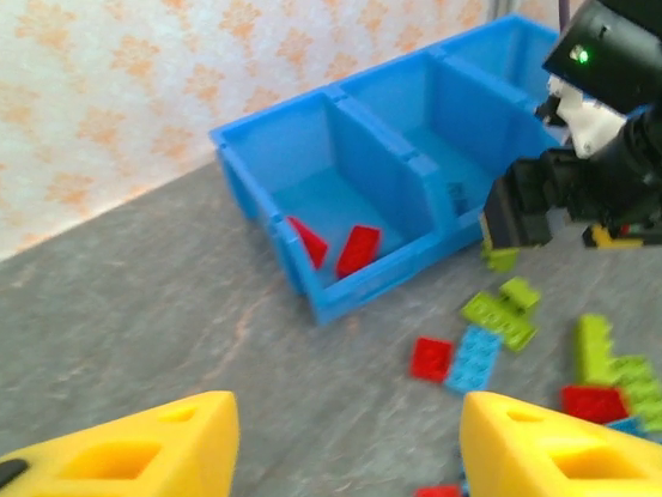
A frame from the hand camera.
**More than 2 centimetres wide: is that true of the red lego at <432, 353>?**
yes

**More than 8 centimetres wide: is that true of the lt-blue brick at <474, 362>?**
no

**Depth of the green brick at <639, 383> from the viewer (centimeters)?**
about 39.3 centimetres

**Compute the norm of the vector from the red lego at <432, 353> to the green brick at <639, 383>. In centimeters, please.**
about 17.4 centimetres

